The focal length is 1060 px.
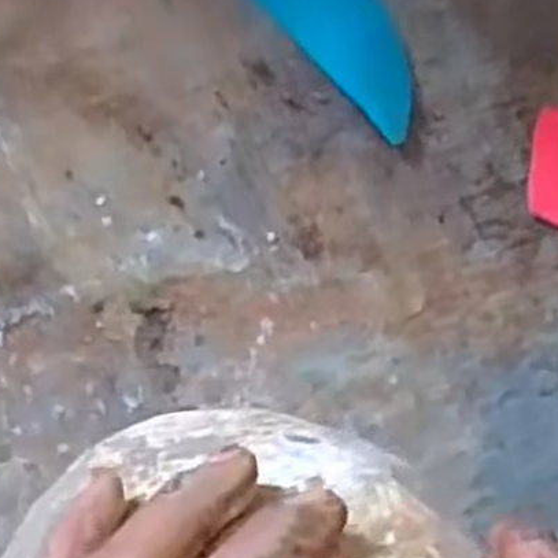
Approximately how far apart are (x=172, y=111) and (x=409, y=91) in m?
0.101

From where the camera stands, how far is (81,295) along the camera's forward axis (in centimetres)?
43.1

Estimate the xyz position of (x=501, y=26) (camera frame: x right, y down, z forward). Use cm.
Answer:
(9.6, -10.9, 49.6)

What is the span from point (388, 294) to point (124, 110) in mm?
135

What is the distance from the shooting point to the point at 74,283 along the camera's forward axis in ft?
1.416

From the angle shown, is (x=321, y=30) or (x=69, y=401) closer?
(x=69, y=401)

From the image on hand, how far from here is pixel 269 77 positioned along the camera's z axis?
0.464 meters

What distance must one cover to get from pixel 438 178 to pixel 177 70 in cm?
12.0

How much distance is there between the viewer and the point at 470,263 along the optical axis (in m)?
0.471

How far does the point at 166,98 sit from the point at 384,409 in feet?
0.522

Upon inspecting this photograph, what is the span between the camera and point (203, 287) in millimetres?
442

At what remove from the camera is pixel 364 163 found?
465 mm

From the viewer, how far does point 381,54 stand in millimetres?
474

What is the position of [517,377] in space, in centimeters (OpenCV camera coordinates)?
(10.2, 4.3, 46.8)

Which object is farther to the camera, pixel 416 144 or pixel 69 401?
pixel 416 144

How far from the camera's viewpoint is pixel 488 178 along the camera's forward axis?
1.567 feet

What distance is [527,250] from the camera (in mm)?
478

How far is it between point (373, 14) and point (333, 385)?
160 mm

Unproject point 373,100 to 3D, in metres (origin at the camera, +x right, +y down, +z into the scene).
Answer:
(0.039, -0.074, 0.468)

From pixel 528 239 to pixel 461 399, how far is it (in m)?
0.077
